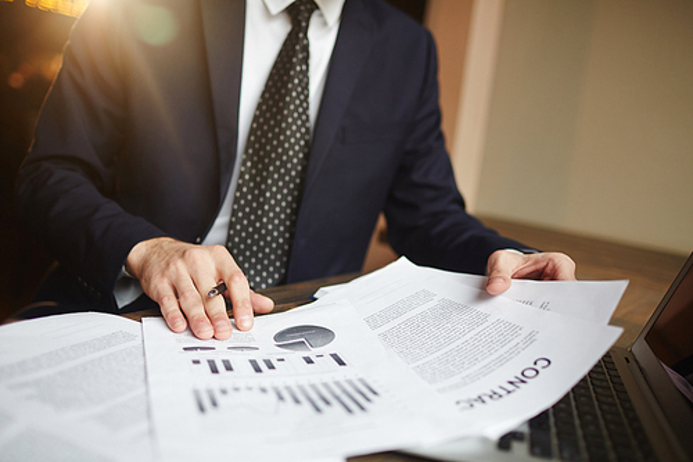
the contract document at (531, 293) actual length:
11.8 inches
